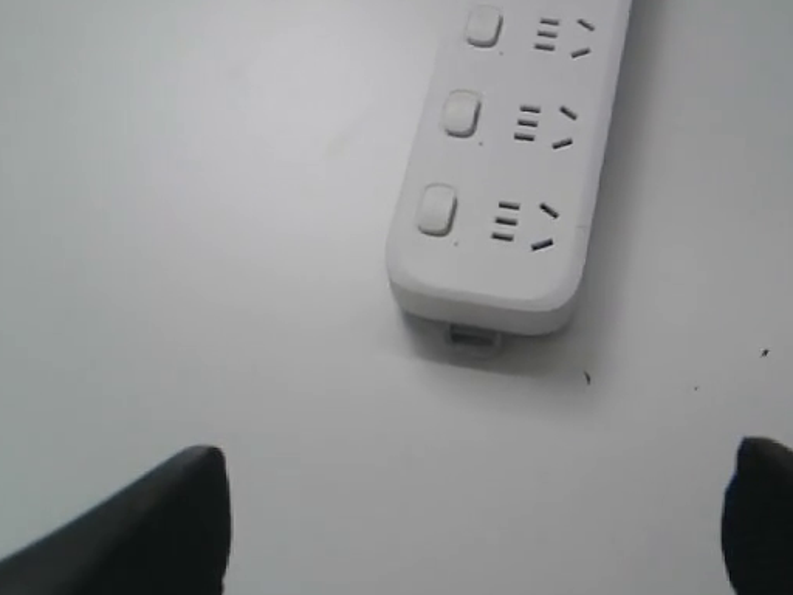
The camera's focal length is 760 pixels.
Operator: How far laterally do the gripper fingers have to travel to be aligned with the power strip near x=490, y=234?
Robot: Right: 0.2 inches
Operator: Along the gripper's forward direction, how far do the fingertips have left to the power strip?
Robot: 6.4 inches
